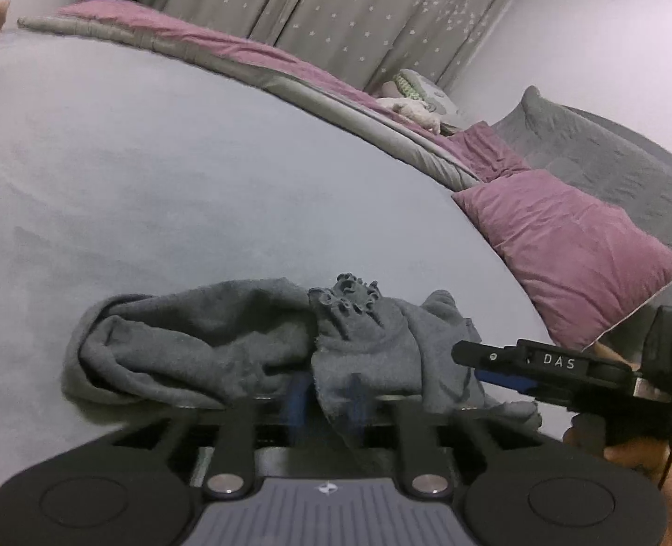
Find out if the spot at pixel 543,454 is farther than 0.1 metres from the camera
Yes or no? no
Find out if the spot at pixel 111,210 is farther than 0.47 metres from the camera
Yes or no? no
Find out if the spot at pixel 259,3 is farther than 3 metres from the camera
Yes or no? no
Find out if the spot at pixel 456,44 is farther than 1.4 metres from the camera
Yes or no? yes
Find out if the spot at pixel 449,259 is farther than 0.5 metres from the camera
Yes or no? yes
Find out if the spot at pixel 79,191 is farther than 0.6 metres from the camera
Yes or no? no
